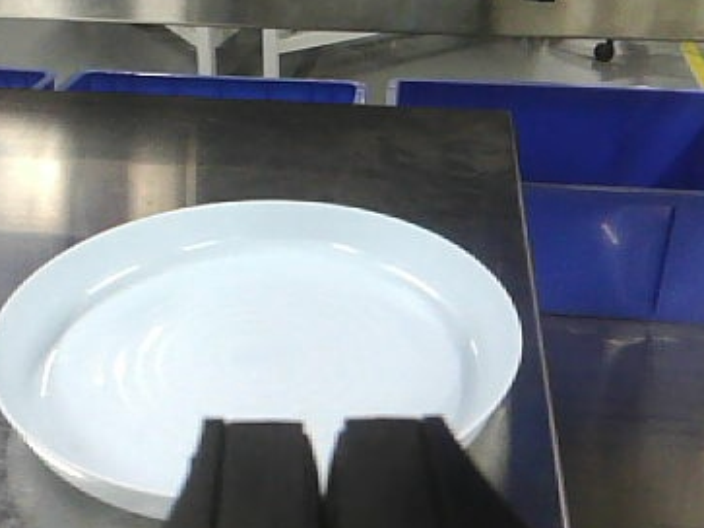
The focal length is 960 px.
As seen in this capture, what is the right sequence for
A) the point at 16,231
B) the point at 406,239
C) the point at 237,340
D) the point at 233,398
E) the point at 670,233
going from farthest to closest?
1. the point at 670,233
2. the point at 16,231
3. the point at 406,239
4. the point at 237,340
5. the point at 233,398

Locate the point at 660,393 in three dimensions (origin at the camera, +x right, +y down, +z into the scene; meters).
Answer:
(0.318, 0.133, 1.010)

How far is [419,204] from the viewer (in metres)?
0.46

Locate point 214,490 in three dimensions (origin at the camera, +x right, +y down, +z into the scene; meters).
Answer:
(-0.014, 0.023, 0.098)

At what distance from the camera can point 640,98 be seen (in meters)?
1.31

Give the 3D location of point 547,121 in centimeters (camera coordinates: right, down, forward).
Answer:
(27.3, -19.9, 133.4)

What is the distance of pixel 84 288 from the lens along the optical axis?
376mm

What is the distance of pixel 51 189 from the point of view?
1.556ft

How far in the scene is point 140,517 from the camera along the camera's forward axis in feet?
0.93

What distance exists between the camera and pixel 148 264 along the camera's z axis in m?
0.40

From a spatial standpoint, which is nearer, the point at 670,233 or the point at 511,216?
the point at 511,216

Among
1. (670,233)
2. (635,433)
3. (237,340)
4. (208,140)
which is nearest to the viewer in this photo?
(237,340)

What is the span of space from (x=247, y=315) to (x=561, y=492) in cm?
13.7

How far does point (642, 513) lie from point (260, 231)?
58.6cm

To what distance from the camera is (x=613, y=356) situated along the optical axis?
3.495 feet

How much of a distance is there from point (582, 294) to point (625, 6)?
1.974ft

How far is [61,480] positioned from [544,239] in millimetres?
840

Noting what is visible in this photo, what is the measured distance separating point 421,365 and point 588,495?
599mm

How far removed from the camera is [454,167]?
0.50 meters

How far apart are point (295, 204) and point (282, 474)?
12.48 inches

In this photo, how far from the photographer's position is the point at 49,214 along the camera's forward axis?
45.1cm

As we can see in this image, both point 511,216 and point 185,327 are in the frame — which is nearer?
point 185,327
